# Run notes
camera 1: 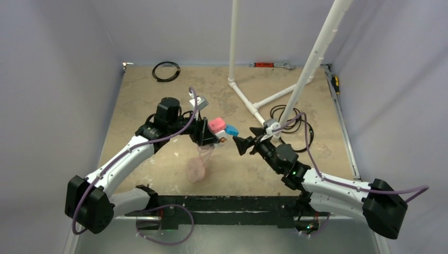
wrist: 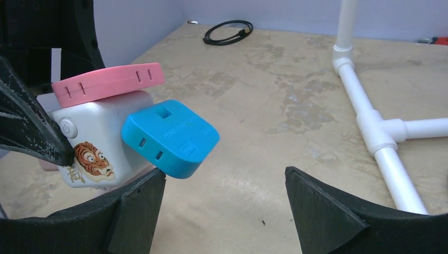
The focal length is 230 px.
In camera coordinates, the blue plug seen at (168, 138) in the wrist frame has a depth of 139 mm.
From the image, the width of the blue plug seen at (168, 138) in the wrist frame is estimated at 52 mm.
